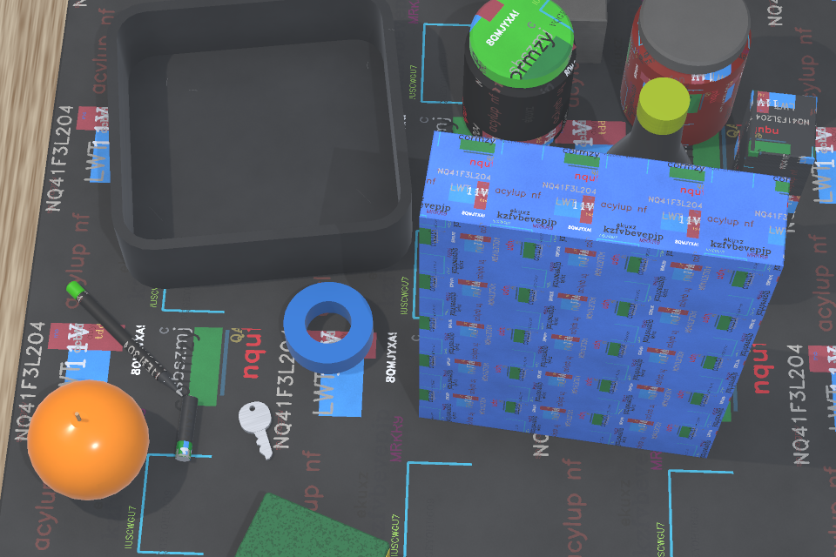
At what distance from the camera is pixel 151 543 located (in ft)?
4.04

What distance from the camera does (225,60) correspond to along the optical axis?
1.39 meters

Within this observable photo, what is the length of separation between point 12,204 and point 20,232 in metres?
0.04

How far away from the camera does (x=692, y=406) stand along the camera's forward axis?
1.18 m

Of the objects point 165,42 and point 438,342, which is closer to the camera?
point 438,342

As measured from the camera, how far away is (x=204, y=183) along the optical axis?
1346 millimetres

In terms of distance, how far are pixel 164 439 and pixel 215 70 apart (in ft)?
0.96

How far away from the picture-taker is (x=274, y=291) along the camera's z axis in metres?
1.31

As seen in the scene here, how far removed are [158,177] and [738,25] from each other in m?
0.42

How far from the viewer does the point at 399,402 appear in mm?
1275

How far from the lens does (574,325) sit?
109.9cm

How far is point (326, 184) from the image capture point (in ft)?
4.42

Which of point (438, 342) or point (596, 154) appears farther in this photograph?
point (438, 342)

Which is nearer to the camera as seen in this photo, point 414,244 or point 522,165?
point 522,165

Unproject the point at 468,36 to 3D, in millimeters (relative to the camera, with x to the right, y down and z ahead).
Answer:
(35, -168, 1301)

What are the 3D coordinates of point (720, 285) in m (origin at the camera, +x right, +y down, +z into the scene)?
(0.166, 0.004, 1.025)

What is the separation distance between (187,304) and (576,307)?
34.2 centimetres

